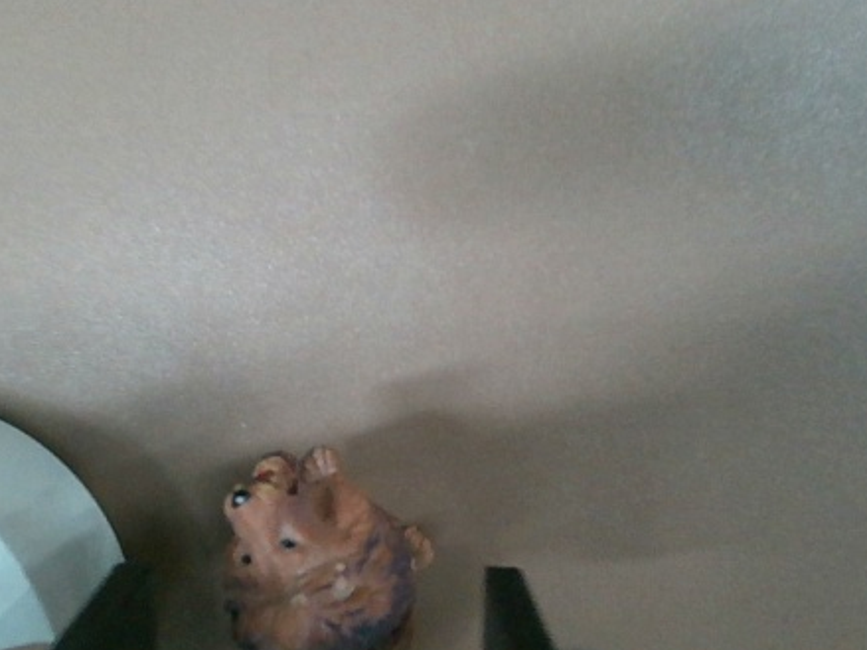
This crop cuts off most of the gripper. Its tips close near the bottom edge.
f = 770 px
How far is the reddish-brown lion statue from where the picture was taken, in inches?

4.9 inches.

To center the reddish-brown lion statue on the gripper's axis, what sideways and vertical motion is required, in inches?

0.1 inches to the right; 1.1 inches up.

